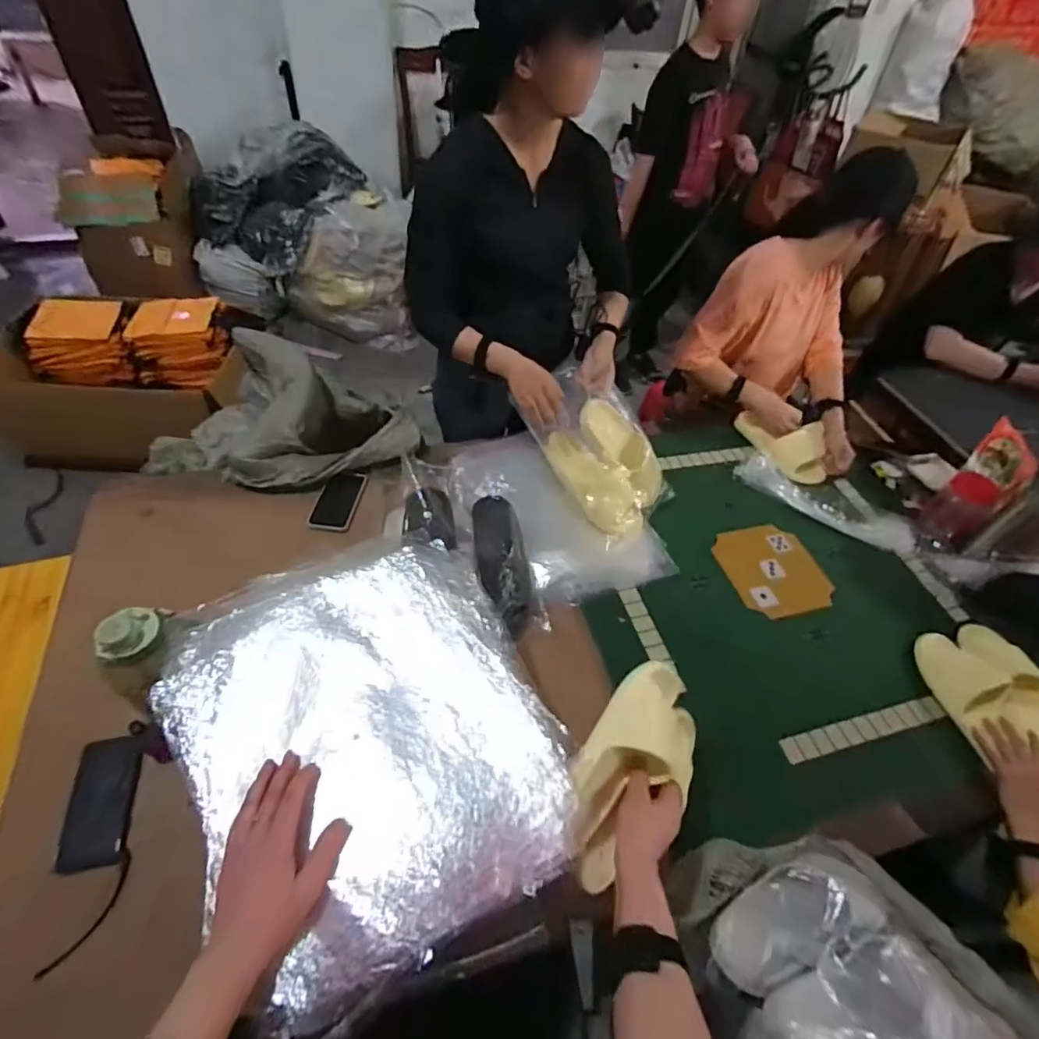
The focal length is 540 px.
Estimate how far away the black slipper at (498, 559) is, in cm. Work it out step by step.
Edges: (484, 497), (518, 638)
Real size across the line of sight ~ 27.1 cm
Size in the image = sqrt((518 - 484)**2 + (638 - 497)**2) = 145 px
Distance from the camera = focal length * real size / size in the image = 540 * 27.1 / 145 = 100.9 cm
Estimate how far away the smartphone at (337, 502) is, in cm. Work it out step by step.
Edges: (350, 471), (326, 531)
Real size across the line of sight ~ 14.0 cm
Size in the image = sqrt((350 - 326)**2 + (531 - 471)**2) = 65 px
Distance from the camera = focal length * real size / size in the image = 540 * 14.0 / 65 = 116.3 cm
